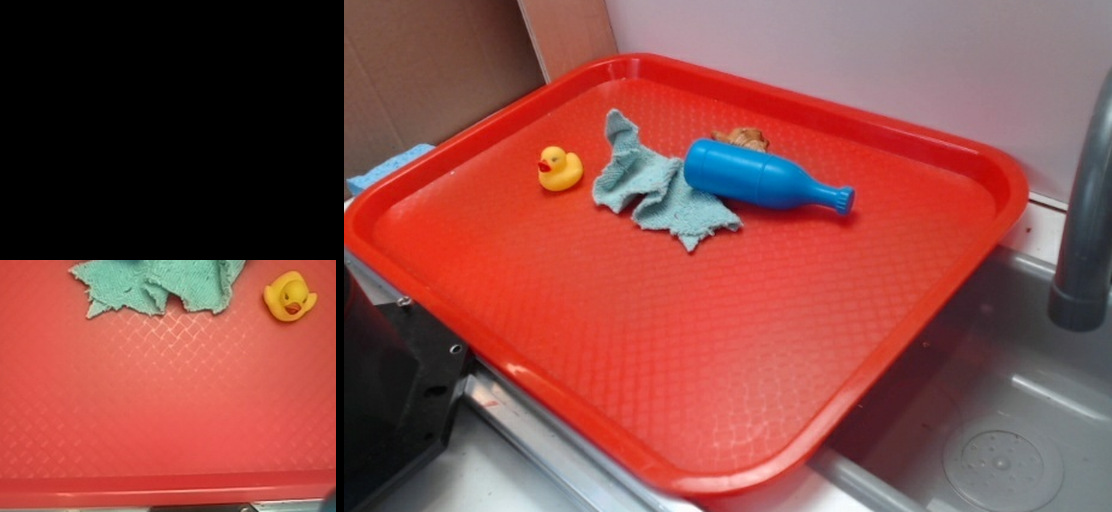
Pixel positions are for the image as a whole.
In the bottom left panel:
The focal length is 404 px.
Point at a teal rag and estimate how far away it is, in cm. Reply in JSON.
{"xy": [173, 271], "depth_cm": 27.8}
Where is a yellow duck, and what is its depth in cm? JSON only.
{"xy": [289, 298], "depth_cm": 27.6}
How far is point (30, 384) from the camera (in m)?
0.28
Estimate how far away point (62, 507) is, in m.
0.27
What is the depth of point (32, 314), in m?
0.29
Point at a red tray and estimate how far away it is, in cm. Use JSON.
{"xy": [166, 460], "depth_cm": 28.2}
